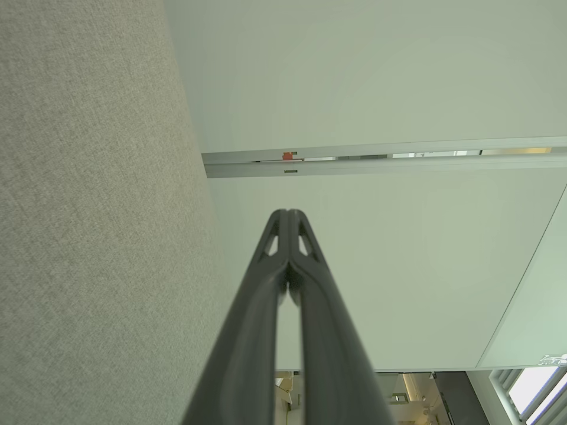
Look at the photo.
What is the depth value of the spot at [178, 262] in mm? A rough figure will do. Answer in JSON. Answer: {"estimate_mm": 320}
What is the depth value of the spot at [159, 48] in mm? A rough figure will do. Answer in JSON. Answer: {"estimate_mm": 296}
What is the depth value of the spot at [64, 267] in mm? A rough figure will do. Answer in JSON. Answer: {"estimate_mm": 172}
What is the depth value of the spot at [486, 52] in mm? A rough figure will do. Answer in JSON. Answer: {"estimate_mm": 576}
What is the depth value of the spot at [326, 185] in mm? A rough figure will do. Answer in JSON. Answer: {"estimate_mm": 777}
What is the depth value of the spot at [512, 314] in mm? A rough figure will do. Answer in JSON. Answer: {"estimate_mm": 964}
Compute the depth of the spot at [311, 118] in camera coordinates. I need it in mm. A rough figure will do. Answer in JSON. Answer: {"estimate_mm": 683}
